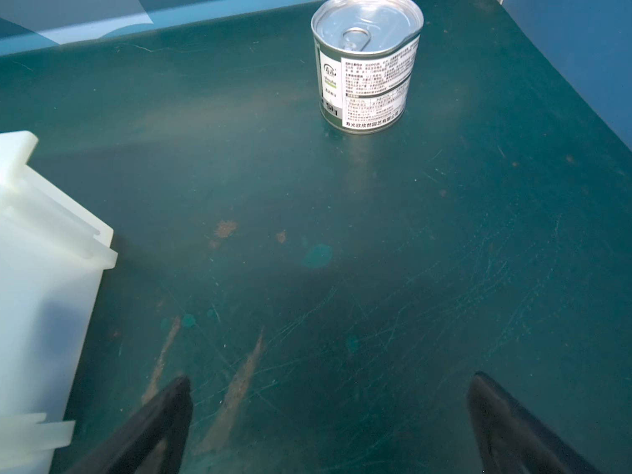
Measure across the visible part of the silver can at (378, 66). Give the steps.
Real span: about 6.9 cm
Edge pixels: (317, 66), (413, 66)
Span in the image = 413 - 317 = 96 px
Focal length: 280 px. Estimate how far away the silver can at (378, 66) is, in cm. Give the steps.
Depth = focal length * real span / span in the image = 280 * 6.9 / 96 = 20.1 cm
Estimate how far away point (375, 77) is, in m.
0.19
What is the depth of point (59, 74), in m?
0.30
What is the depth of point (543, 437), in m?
0.07
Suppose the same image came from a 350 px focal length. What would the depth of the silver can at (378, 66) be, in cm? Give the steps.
Depth = focal length * real span / span in the image = 350 * 6.9 / 96 = 25.2 cm
